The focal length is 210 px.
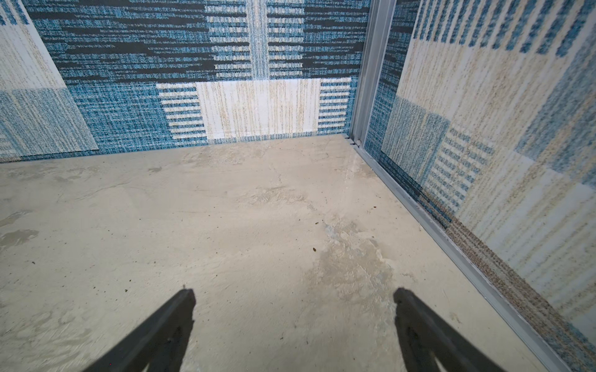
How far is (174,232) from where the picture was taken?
0.259 metres

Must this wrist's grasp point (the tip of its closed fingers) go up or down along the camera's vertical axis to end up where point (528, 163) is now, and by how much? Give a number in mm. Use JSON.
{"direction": "up", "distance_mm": 70}

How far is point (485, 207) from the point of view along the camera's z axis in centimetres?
25.0

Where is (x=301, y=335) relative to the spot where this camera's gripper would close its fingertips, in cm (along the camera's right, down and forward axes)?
(0.5, 7.0, 8.4)

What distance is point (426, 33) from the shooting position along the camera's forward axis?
30.7 centimetres

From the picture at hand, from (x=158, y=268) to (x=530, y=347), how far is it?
1.176ft

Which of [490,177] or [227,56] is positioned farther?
[227,56]

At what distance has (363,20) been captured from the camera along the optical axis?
1.330ft

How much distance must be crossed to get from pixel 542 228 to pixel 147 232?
421mm

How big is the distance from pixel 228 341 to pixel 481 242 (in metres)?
0.301

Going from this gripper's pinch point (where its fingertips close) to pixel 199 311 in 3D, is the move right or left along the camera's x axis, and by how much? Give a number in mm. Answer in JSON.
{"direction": "left", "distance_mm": 87}

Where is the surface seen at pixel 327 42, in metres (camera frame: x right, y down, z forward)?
(0.064, -0.261, 0.413)

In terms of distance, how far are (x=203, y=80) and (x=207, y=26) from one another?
0.275ft

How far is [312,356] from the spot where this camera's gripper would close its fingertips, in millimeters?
109

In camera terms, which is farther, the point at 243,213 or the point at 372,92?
the point at 372,92

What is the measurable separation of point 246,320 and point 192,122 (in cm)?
39.0

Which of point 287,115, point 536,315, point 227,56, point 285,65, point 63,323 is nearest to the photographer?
point 63,323

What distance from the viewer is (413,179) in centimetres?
36.4

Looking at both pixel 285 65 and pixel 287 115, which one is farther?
pixel 287 115

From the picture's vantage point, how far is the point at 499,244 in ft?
0.780

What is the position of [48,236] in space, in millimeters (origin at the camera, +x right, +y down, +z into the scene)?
(-296, 59, 251)

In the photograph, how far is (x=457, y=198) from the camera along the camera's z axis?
0.943ft

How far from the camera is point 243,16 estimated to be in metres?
0.367

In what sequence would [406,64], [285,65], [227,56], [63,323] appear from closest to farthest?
[63,323] → [406,64] → [227,56] → [285,65]

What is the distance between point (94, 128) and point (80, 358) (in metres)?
0.407

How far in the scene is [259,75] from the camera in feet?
1.384

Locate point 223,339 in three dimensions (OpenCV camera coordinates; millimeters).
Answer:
(-60, 122, 175)
